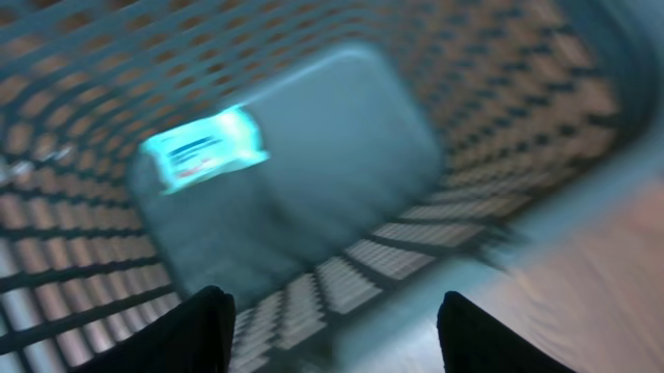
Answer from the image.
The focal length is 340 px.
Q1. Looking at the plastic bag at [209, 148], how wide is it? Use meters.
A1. 0.068

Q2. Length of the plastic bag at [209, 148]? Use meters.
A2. 0.124

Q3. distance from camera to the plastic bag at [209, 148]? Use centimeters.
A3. 38.6

